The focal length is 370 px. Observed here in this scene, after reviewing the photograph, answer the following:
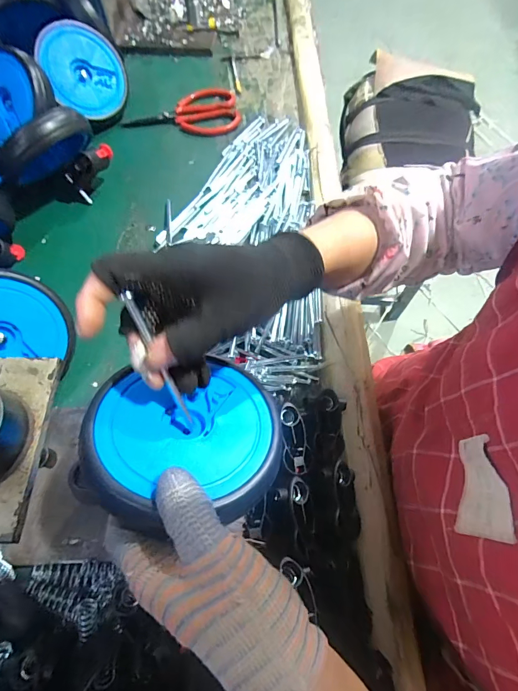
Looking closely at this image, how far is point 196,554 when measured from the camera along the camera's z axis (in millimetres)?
180

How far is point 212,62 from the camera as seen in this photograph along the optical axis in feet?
2.241

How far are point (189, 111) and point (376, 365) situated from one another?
1.662 feet

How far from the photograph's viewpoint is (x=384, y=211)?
28.1 centimetres

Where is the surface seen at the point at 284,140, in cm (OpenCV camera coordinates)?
(4.0, -31.7, 57.2)

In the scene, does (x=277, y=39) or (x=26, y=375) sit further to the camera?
(x=277, y=39)

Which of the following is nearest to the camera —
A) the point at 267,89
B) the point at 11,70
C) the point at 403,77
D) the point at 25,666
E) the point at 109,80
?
the point at 25,666

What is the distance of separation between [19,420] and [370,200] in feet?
0.899

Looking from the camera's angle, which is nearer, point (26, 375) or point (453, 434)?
point (26, 375)

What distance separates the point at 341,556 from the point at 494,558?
4.73 inches

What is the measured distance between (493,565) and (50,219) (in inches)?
23.91

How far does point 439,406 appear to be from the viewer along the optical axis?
0.296 m

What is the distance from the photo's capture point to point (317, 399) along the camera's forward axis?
0.347 meters

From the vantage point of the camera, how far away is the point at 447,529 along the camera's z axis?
244 mm

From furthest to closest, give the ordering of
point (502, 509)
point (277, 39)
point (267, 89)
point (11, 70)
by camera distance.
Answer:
point (277, 39)
point (267, 89)
point (11, 70)
point (502, 509)

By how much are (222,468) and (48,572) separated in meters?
0.213

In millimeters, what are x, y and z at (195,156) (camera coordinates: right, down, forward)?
(-99, -294, 576)

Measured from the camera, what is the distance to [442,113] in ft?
2.776

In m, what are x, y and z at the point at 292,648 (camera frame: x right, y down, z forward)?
(0.015, 0.139, 0.170)

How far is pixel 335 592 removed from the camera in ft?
0.929

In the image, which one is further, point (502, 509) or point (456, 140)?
point (456, 140)

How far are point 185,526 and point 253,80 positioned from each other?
0.744 meters

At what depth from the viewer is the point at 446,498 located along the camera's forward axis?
25.6cm
